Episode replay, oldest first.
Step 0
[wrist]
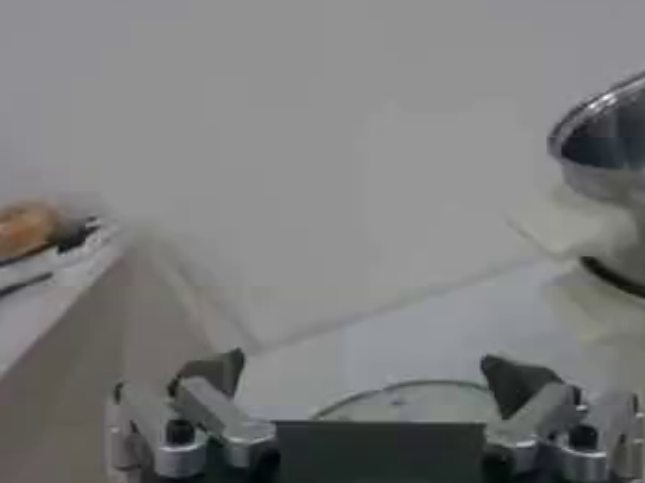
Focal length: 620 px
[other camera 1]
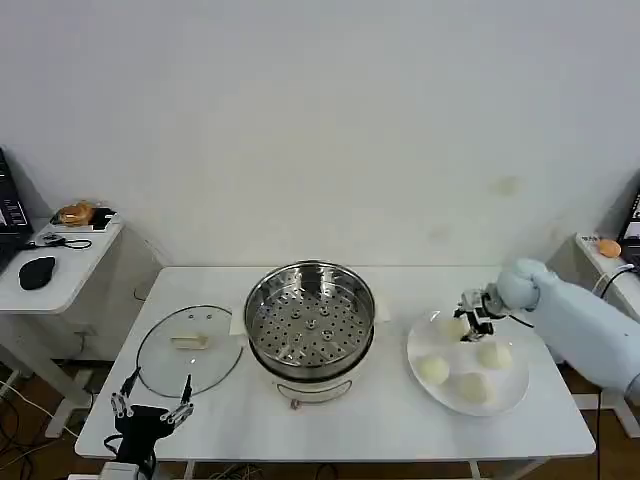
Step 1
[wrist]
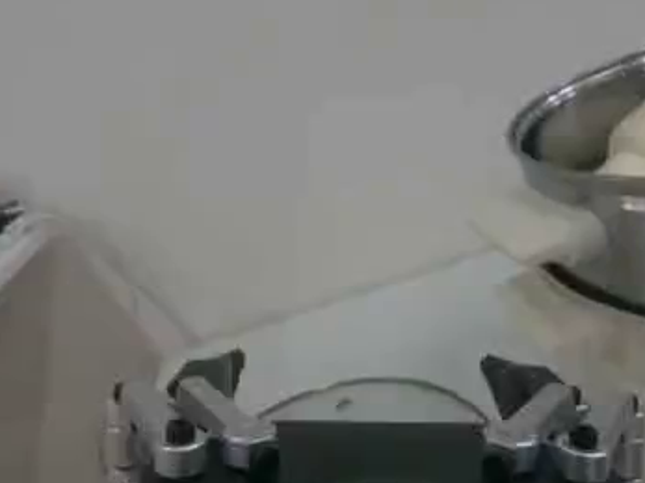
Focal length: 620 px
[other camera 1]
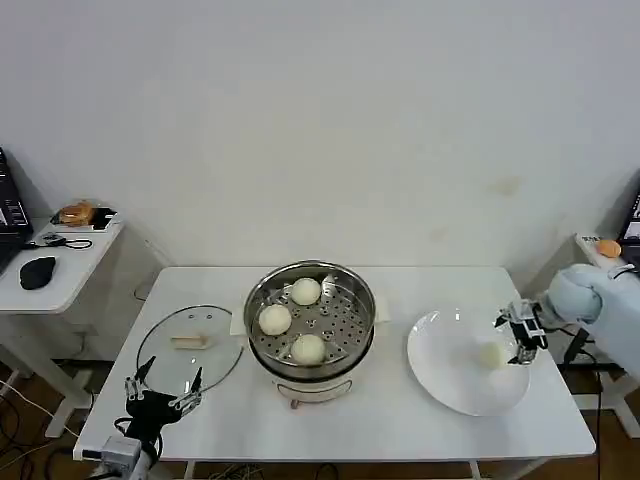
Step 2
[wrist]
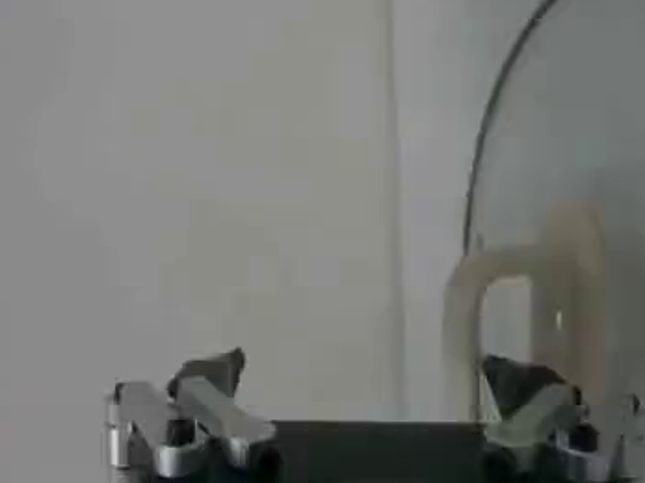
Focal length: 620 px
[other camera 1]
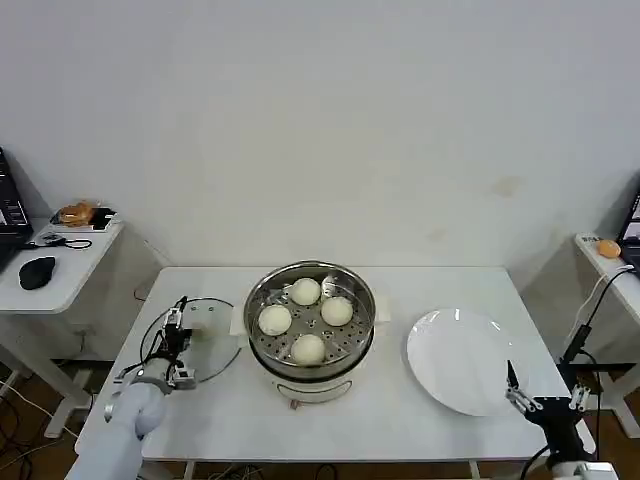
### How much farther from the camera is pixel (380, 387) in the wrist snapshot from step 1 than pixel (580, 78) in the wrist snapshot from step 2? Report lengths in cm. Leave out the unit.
31.8

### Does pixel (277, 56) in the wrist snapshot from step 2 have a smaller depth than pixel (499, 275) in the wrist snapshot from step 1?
Yes

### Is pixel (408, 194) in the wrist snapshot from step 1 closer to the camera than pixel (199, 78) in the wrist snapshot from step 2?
No

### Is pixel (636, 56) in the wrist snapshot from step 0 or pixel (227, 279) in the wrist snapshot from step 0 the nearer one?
pixel (636, 56) in the wrist snapshot from step 0

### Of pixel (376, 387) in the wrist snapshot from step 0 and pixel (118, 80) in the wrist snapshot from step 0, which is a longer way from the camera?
pixel (118, 80) in the wrist snapshot from step 0

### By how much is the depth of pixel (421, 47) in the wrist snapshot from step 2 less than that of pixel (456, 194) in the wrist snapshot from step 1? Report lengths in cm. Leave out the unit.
28.9

